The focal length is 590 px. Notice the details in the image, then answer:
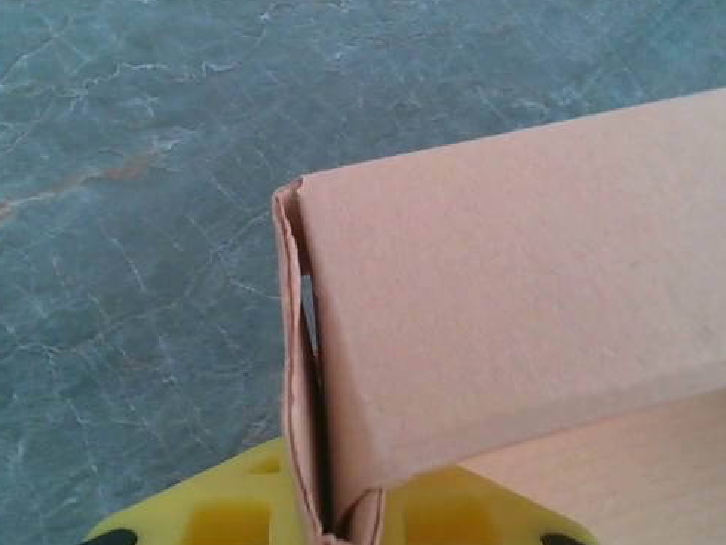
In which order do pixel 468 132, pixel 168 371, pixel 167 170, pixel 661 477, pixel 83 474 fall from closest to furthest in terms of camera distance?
1. pixel 661 477
2. pixel 83 474
3. pixel 168 371
4. pixel 167 170
5. pixel 468 132

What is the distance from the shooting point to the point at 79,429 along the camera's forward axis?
0.17 metres

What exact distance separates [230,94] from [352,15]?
0.307ft

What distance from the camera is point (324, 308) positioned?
62mm

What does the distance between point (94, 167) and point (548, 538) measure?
7.48 inches

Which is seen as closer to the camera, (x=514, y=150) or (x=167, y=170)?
(x=514, y=150)

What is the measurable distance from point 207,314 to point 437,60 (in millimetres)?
192

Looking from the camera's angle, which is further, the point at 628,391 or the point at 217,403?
the point at 217,403

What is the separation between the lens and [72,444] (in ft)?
0.54

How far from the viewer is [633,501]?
0.456 feet

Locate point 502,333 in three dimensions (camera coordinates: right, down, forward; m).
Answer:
(0.014, 0.006, 0.058)

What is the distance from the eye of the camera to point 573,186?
0.229 feet

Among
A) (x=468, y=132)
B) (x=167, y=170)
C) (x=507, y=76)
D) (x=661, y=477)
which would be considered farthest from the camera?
(x=507, y=76)

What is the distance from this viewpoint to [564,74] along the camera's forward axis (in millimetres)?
354

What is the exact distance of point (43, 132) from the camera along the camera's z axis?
0.648ft

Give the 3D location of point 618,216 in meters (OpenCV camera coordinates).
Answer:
(0.028, -0.006, 0.067)

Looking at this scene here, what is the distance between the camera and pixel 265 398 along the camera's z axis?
193 millimetres

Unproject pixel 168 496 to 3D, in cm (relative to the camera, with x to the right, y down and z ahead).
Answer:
(-2.4, 2.7, 7.1)

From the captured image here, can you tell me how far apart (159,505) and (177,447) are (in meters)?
0.11

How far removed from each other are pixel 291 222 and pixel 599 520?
0.11m

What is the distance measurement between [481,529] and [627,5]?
0.46 m

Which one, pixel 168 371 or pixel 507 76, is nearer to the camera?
pixel 168 371

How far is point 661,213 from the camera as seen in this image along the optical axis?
6.7 centimetres
